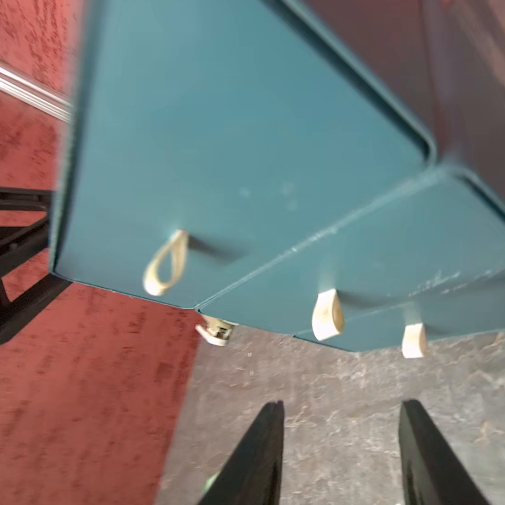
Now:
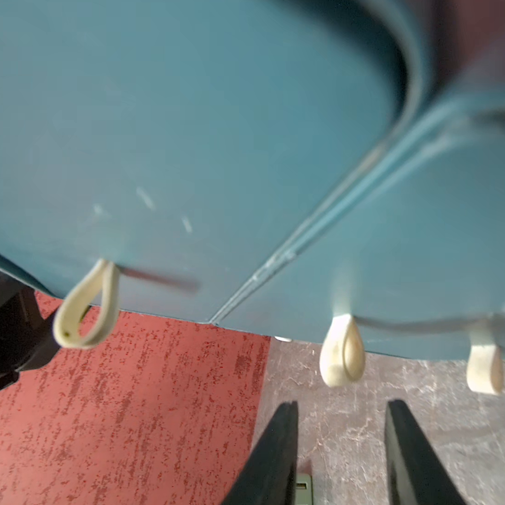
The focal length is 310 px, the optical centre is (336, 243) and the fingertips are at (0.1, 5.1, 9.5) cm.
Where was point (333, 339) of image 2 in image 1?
[322, 305]
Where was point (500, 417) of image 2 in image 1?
[410, 388]
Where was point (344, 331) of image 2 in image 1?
[332, 300]
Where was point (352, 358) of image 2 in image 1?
[337, 320]
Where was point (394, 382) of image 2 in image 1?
[330, 372]
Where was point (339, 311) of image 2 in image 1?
[324, 289]
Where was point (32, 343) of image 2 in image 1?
[3, 320]
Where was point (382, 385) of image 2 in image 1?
[319, 376]
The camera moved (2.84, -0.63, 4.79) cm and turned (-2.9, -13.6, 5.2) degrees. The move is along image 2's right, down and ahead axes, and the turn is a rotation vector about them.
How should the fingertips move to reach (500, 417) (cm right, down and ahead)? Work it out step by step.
Same point in image 1: (410, 388)
Lens distortion: small
Corrected for the turn = (410, 388) rotated by (2.9, 13.6, -5.2) degrees = (505, 371)
Disparity in y = 371 - 417 = -46 px
Pixels from centre = 371 - 243 = 128 px
Depth = (focal length * move down - pixels from centre * move ahead) / disparity = (310 * (-0.63) - 128 * 4.79) / (-46) = (-195.3 - 613.12) / (-46) = -808.42 / (-46) = 17.6 cm
Right of the camera: about 9.3 cm
Down from the camera: about 9.2 cm
From the fingertips = (right, down, depth) - fingertips = (9.3, 9.2, 17.6) - (0.1, 5.1, 9.5) = (9.2, 4.1, 8.1) cm
Would closing now pinch that exact spot? no
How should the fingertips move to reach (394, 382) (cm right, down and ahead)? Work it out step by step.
Same point in image 1: (330, 372)
Lens distortion: small
Corrected for the turn = (330, 372) rotated by (2.9, 13.6, -5.2) degrees = (415, 354)
Disparity in y = 354 - 382 = -28 px
Pixels from centre = 354 - 243 = 111 px
Depth = (focal length * move down - pixels from centre * move ahead) / disparity = (310 * (-0.63) - 111 * 4.79) / (-28) = (-195.3 - 531.69) / (-28) = -726.99 / (-28) = 26.0 cm
Right of the camera: about 4.9 cm
Down from the camera: about 10.8 cm
From the fingertips = (right, down, depth) - fingertips = (4.9, 10.8, 26.0) - (0.1, 5.1, 9.5) = (4.8, 5.7, 16.5) cm
Would closing now pinch that exact spot? no
